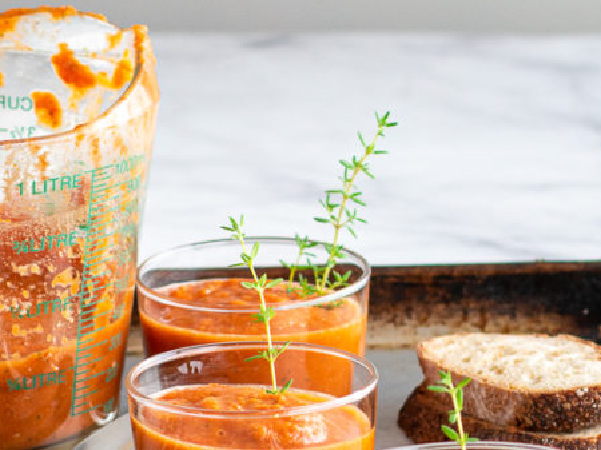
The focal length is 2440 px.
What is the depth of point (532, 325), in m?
0.992
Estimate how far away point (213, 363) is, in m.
0.853
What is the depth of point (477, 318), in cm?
99.6
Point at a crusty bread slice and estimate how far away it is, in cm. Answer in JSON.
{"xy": [597, 443], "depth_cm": 85.1}
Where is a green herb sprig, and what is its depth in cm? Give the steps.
Position in the image: (339, 216)
Edges: (307, 289), (387, 110)
Size in pixels = √((387 − 307)² + (289 − 110)²) = 196 px
Physical size ≈ 7.5 cm
Depth = focal length × physical size / size in pixels = 2440 × 7.5 / 196 = 93.4 cm
